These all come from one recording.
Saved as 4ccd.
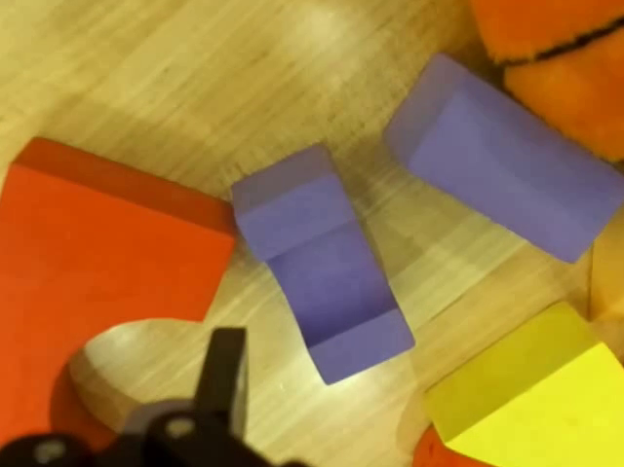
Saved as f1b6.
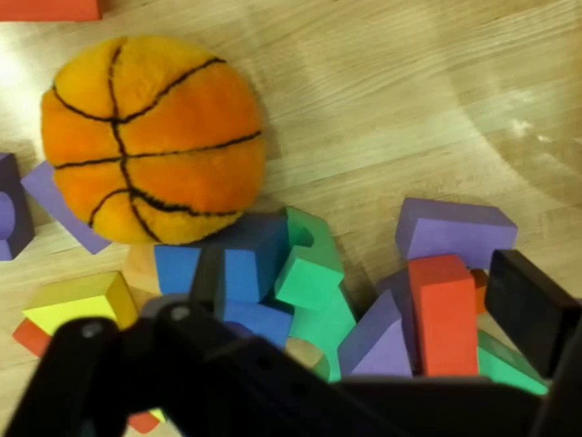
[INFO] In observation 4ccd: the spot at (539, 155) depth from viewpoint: 23.6 cm
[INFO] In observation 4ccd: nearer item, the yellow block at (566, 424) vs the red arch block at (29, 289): The red arch block
